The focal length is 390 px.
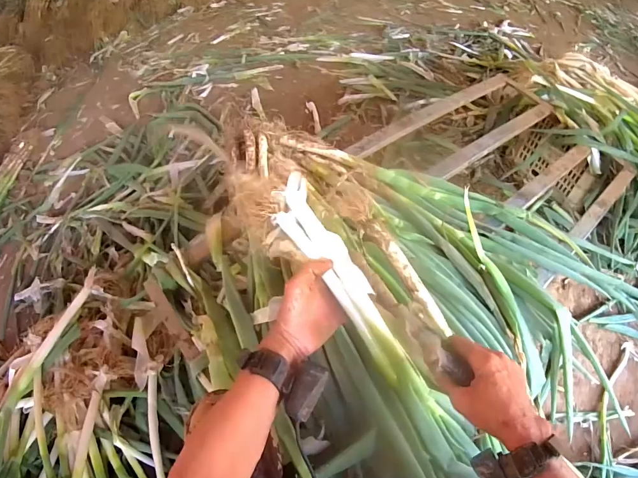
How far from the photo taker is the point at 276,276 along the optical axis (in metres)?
0.68

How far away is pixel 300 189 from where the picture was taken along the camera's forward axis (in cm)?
50.1

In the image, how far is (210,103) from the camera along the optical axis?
1.61 meters

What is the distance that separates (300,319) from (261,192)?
16.6 centimetres

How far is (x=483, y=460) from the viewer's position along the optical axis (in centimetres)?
34.6

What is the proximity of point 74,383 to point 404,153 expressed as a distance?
48.65 inches

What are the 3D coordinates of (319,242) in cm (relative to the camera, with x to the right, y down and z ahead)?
(0.1, 0.4, 50.3)

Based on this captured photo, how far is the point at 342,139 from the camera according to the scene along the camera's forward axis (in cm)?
139.4

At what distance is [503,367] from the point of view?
38.9 cm

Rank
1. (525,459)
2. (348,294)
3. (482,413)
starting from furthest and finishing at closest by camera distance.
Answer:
1. (348,294)
2. (482,413)
3. (525,459)

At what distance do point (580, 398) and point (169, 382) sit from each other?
1.11 m

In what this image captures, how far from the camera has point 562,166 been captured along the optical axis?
867 mm

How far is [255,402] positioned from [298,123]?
1.25 meters

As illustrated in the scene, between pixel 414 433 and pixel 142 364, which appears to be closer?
pixel 414 433

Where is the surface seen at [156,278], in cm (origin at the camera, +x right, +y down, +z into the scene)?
(-33.5, 6.9, 75.3)

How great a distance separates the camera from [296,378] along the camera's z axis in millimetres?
449

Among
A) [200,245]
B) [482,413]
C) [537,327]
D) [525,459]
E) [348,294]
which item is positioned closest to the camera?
[525,459]

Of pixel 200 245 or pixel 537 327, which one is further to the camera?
pixel 200 245

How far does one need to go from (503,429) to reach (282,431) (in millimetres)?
318

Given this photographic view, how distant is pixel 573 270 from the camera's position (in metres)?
0.70

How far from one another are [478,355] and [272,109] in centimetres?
136.0

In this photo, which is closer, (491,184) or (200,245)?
(200,245)

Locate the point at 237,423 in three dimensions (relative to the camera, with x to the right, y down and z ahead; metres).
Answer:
(-0.093, 0.191, 0.380)
